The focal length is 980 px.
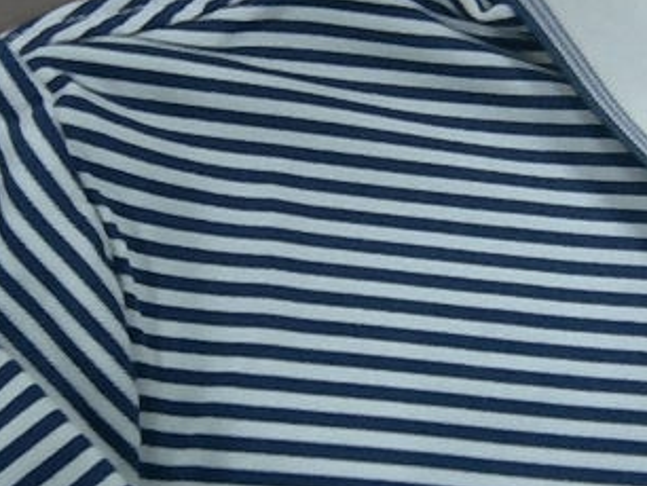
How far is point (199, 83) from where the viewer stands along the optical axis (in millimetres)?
211

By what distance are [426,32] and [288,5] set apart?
3.1cm

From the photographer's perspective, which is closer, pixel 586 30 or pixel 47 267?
pixel 47 267

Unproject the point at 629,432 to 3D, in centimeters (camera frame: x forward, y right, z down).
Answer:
(21.2, 6.4, 4.0)

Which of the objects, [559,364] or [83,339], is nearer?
[83,339]

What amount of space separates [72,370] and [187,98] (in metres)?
0.06

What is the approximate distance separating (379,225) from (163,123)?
51mm

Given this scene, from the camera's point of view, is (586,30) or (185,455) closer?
(185,455)

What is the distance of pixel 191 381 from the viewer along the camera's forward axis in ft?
0.64

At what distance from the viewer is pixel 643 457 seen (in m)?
0.21

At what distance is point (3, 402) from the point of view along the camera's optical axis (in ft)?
0.59

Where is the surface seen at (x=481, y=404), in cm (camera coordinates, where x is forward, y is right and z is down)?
(20.7, 3.2, 3.4)

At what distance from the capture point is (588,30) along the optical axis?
22.4 centimetres

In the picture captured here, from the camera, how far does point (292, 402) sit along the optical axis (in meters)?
0.20

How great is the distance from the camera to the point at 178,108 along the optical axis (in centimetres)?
20.9

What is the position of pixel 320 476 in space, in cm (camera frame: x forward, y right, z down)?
(19.5, -0.1, 4.6)

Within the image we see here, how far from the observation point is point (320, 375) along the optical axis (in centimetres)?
20.1

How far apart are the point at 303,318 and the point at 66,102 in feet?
0.22

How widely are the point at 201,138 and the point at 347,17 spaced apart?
0.04m

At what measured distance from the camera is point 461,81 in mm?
224

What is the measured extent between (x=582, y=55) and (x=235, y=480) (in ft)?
0.39
